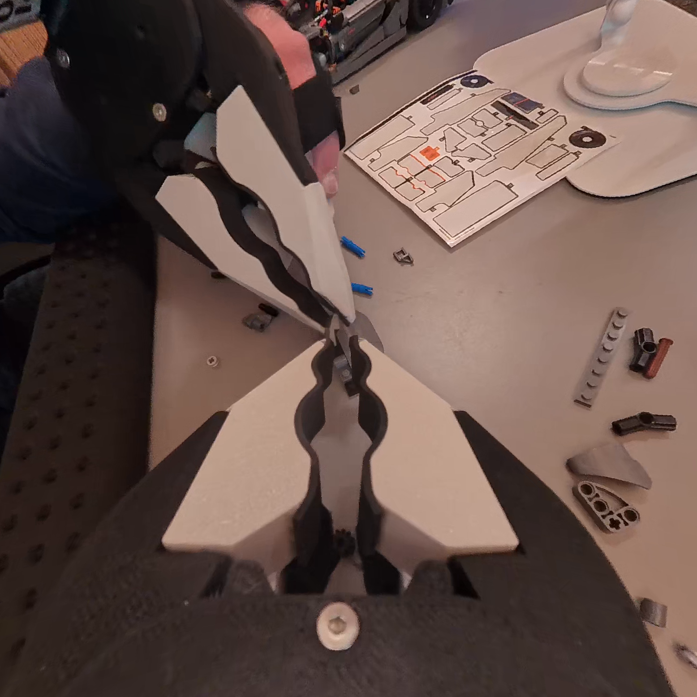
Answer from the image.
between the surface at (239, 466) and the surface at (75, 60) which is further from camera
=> The surface at (75, 60).
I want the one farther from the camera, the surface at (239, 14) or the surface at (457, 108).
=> The surface at (457, 108).
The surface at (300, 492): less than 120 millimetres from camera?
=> Yes.
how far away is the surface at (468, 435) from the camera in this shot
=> 86 millimetres.
